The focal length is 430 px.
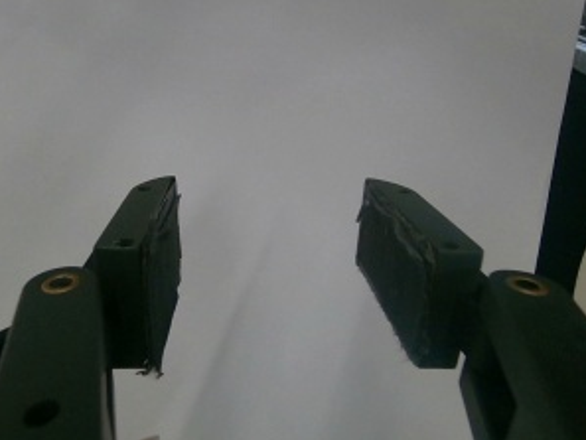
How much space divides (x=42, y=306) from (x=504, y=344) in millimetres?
72

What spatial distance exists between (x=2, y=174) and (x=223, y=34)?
0.13 meters

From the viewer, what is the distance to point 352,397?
165 mm

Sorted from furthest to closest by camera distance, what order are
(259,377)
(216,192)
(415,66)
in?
(415,66)
(216,192)
(259,377)

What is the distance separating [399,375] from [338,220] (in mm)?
67

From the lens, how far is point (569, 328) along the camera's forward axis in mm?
68

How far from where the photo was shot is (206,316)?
16.5 centimetres

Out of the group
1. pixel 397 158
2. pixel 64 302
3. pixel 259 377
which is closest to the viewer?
pixel 64 302

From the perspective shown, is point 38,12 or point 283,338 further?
point 38,12

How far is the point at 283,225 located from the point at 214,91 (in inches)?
3.01

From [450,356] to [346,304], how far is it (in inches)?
3.63

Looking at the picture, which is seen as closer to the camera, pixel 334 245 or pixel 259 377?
pixel 259 377

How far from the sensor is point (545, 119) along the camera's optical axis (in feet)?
0.78

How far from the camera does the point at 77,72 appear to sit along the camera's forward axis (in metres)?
0.20

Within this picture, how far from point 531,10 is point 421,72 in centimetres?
9.2

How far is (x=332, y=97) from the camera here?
0.715 feet

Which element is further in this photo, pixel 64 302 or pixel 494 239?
pixel 494 239

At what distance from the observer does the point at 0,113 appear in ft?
0.59

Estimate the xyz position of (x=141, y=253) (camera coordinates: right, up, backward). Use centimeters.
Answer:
(-2.8, -0.6, -7.6)

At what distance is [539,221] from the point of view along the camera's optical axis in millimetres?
212

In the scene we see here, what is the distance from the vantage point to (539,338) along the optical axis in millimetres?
65

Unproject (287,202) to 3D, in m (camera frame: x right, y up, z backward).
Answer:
(-0.003, 0.008, -0.191)

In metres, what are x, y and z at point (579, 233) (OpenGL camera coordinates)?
(0.196, -0.010, -0.319)
